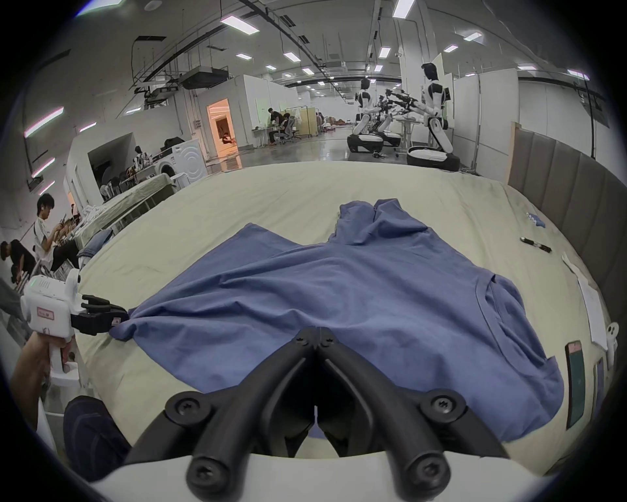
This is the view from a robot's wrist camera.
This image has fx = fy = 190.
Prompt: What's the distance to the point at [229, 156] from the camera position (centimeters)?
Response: 587.1

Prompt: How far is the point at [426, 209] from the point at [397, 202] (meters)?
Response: 0.097

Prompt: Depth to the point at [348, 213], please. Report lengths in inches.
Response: 15.1

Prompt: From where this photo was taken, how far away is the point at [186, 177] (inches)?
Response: 75.9

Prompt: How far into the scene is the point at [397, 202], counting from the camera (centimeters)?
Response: 39.3

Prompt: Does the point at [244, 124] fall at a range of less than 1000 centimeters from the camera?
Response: yes

